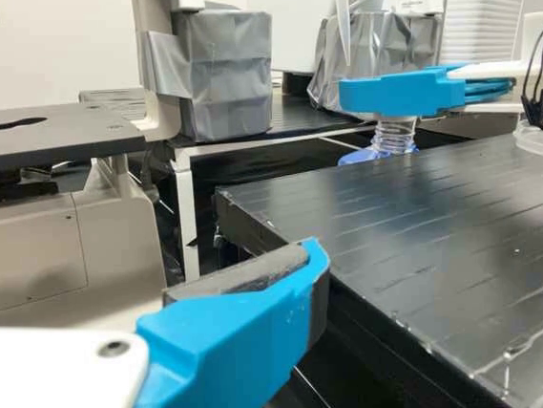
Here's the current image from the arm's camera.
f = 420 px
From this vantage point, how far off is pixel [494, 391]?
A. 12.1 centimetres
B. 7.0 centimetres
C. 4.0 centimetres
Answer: A
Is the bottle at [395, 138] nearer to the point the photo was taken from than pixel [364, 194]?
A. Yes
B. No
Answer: B
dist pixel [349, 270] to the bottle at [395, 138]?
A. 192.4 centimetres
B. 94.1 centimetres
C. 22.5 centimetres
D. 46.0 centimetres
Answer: C
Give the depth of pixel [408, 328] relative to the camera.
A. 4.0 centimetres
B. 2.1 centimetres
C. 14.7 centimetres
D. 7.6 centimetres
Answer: C
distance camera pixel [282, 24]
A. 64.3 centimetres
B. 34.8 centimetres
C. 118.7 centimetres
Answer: A
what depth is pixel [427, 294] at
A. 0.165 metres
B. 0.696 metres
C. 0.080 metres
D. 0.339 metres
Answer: A
